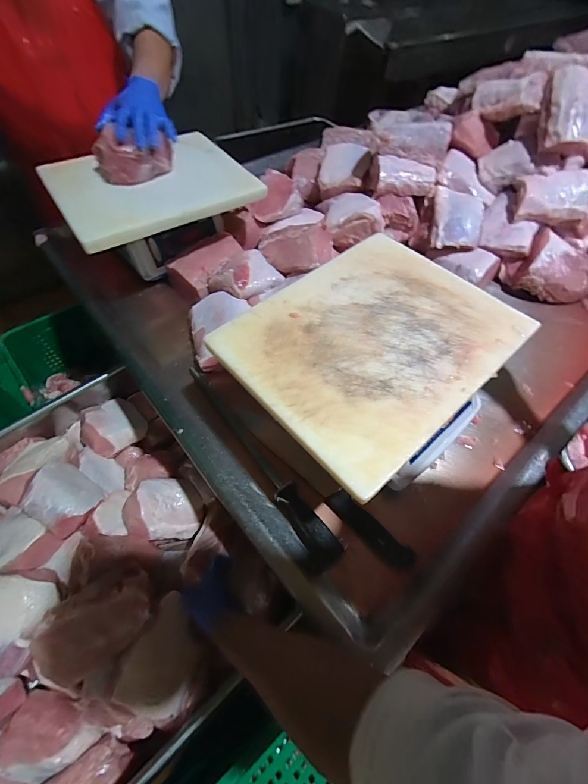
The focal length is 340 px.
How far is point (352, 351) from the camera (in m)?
0.46
